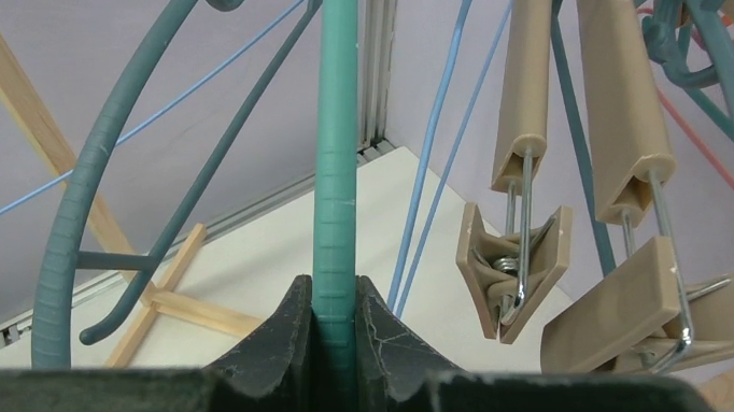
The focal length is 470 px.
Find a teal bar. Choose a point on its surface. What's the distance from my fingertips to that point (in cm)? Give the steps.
Where the fingertips would meet: at (334, 284), depth ≈ 15.0 cm
Teal bar: at (334, 401), depth ≈ 10.4 cm
Ahead = object depth − fingertip depth = 10.4 − 15.0 = -4.6 cm
Right of the fingertips ≈ 0.0 cm
Down from the fingertips ≈ 2.1 cm
Total distance = √(ahead² + right² + down²) = √((-4.6)² + 0.0² + 2.1²) = 5.1 cm
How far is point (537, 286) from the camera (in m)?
0.14
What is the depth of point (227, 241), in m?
0.71
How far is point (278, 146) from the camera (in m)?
0.76
